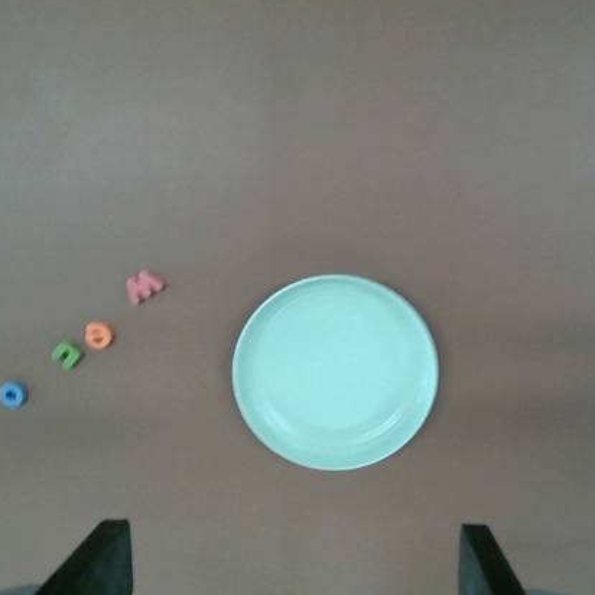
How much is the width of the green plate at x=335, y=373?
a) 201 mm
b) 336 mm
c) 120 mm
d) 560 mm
a) 201 mm
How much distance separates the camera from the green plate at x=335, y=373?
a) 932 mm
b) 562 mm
b) 562 mm
